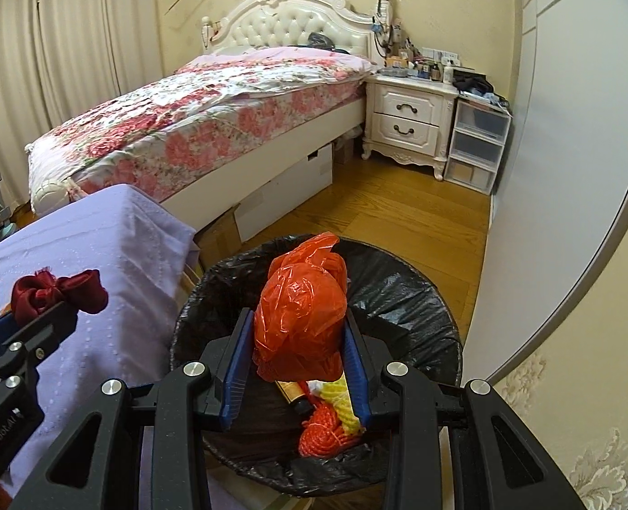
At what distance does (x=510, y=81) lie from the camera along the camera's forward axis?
117.6 cm

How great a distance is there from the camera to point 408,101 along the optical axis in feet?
4.354

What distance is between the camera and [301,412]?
28.7 centimetres

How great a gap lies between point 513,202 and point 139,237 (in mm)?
1047

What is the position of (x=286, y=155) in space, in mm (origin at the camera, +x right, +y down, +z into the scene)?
(-110, -406, 1097)

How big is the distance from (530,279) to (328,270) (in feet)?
1.703

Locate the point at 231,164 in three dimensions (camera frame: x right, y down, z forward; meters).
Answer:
(-0.270, -0.299, 0.865)

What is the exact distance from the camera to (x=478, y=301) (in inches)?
33.62

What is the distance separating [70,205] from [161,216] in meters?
0.159

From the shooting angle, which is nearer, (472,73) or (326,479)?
(326,479)

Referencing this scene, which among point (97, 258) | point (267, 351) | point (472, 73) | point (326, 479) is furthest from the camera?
point (472, 73)

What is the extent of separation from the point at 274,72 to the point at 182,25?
7.904 feet

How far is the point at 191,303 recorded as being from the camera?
264 mm

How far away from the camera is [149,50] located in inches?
79.54

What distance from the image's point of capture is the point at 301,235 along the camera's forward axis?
32.7cm

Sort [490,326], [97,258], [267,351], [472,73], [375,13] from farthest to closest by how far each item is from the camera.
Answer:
1. [375,13]
2. [472,73]
3. [490,326]
4. [97,258]
5. [267,351]

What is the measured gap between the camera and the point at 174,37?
2181 millimetres

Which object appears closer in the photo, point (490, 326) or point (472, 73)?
point (490, 326)

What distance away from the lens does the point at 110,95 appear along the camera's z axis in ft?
6.278

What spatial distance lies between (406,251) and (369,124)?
880mm

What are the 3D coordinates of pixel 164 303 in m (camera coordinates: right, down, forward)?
(-0.158, 0.053, 0.266)

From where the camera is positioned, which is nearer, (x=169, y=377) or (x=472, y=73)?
(x=169, y=377)

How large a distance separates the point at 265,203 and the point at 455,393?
1.132 meters
